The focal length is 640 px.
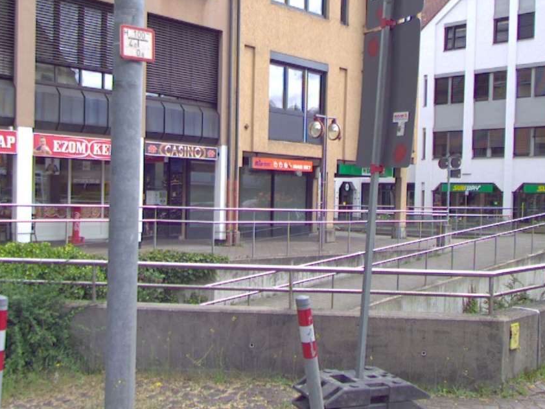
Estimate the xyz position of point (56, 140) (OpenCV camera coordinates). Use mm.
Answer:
(-5430, -1543, 15642)

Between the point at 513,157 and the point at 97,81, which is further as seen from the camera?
the point at 513,157

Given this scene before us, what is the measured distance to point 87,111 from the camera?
643 inches

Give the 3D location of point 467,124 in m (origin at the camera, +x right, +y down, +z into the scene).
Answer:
(11.85, -4.73, 40.88)

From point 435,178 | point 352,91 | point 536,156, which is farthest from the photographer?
point 435,178

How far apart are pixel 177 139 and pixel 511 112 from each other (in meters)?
26.2

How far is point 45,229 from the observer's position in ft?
59.6

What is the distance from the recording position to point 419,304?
1668 centimetres

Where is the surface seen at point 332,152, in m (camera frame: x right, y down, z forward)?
(2.11, -1.81, 23.61)

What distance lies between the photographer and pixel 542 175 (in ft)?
126

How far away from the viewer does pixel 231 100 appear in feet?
64.9

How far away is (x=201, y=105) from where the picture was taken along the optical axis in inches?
753

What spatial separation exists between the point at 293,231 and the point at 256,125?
6469mm

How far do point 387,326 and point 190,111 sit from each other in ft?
27.6

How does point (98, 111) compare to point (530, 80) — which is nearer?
point (98, 111)

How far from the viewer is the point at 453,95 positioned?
42.0 m

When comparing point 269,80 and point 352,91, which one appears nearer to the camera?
point 269,80

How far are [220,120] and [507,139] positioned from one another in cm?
2523

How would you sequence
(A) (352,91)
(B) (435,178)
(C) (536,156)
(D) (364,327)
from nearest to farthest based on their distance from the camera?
(D) (364,327), (A) (352,91), (C) (536,156), (B) (435,178)

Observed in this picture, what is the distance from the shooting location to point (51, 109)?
15.6 meters

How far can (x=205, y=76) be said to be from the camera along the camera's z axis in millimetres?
19457

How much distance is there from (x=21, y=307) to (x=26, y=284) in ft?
0.64

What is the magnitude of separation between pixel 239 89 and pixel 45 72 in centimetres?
592
